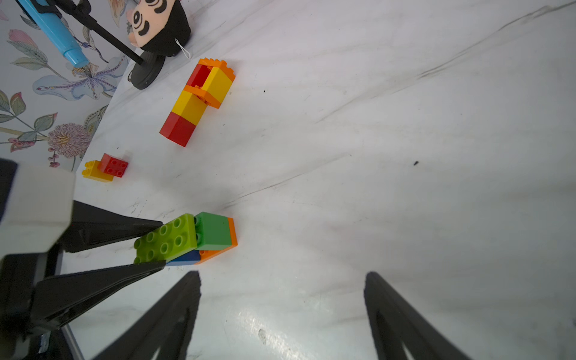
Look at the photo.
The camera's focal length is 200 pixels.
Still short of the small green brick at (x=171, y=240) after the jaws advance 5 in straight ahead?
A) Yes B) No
B)
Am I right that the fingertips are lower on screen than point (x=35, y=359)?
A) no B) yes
A)
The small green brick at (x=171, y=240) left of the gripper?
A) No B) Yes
B)
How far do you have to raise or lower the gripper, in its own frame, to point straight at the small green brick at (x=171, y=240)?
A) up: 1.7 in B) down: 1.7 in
B)
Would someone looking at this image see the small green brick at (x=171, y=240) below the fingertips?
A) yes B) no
B)
